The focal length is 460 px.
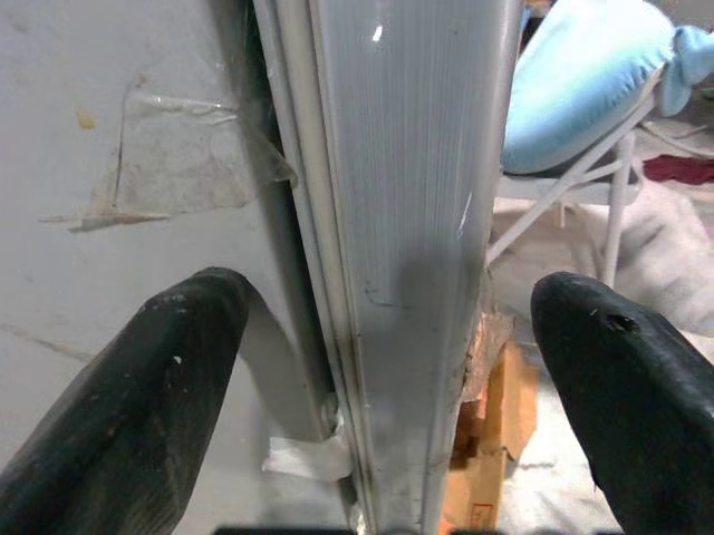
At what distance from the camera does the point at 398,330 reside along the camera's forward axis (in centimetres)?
10.5

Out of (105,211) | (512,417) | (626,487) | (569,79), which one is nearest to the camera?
(626,487)

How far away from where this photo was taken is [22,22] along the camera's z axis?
72 millimetres

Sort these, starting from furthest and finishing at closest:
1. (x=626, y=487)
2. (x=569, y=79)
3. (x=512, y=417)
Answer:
(x=512, y=417) → (x=569, y=79) → (x=626, y=487)

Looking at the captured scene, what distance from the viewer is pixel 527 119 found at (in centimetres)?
69.4

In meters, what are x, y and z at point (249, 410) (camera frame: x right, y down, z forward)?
(-0.033, 0.043, 0.135)

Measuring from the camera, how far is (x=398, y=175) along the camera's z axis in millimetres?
77

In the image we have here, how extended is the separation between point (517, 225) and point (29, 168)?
2.647 feet

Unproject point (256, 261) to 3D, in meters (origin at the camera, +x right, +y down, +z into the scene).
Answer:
(-0.022, -0.001, 0.094)

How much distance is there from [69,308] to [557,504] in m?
0.876

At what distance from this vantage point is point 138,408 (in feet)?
0.197

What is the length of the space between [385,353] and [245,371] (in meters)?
0.039

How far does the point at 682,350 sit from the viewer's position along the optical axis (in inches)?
2.69

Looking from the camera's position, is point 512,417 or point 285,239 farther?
point 512,417

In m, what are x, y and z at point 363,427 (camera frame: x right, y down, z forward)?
(0.001, 0.049, 0.139)

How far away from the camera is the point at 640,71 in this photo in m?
0.584

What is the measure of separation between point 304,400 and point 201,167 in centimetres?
7.3

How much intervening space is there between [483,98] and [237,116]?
0.040m

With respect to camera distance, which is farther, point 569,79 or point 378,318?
point 569,79

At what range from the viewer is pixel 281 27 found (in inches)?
2.60

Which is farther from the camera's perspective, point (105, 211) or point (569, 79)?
point (569, 79)

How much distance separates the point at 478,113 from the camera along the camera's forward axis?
2.78 inches

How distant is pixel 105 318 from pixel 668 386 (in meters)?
0.113
